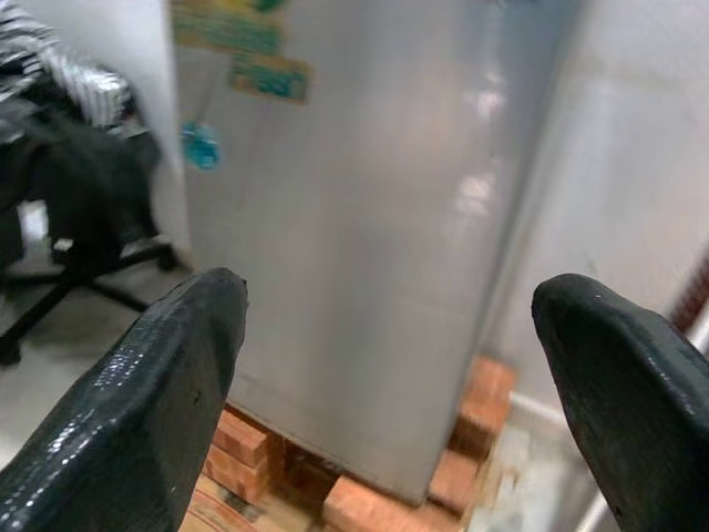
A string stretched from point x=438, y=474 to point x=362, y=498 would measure 13.6 cm.
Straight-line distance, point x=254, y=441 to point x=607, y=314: 83.6 cm.
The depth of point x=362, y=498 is 75.4 cm.
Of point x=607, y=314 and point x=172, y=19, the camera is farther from point x=172, y=19.
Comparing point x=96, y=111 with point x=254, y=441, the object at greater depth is point x=96, y=111.
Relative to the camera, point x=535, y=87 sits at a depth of 36.8 cm.
